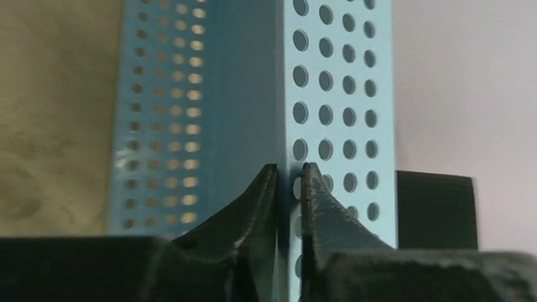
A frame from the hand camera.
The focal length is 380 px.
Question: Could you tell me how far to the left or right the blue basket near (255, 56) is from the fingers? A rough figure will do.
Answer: left by 3 centimetres

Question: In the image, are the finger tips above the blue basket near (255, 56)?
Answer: no

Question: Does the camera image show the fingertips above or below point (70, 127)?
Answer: below

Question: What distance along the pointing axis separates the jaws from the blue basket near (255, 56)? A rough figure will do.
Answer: 11 centimetres

